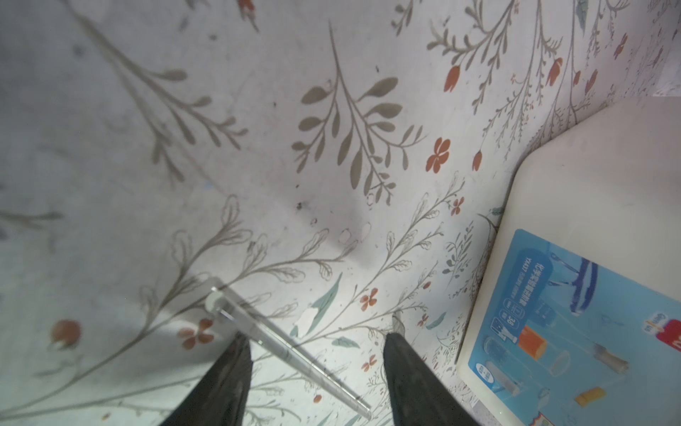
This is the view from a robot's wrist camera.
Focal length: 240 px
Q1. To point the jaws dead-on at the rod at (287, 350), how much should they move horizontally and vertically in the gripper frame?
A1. left: 15 millimetres and down: 18 millimetres

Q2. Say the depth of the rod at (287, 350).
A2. about 113 millimetres

